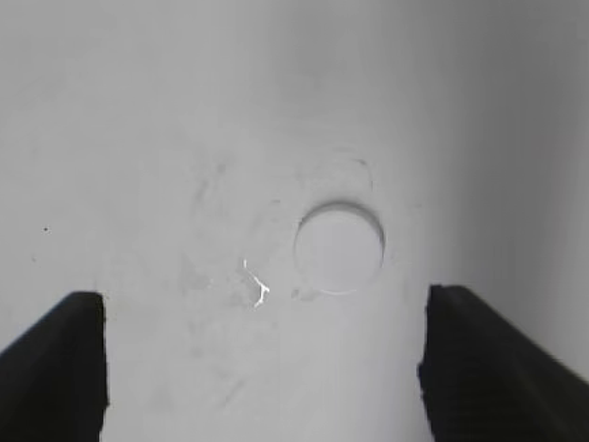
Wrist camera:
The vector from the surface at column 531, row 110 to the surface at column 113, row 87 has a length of 18 cm.
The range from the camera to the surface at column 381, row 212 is 28 cm.
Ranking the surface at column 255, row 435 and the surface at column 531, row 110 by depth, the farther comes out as the surface at column 255, row 435.
